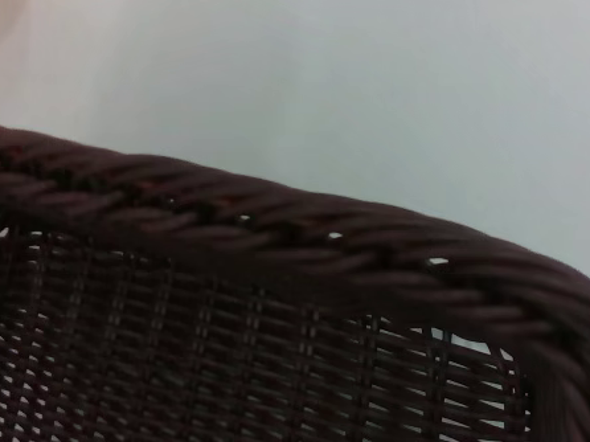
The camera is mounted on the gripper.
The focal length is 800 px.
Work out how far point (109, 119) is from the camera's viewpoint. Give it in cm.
Approx. 31.8 cm
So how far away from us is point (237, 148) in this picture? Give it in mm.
Approx. 298 mm
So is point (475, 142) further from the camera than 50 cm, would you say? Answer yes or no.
No
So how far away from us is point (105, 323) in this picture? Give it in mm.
Approx. 284 mm
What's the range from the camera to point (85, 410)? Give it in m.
Approx. 0.282 m
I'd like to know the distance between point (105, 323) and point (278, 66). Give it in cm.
Approx. 10.9 cm
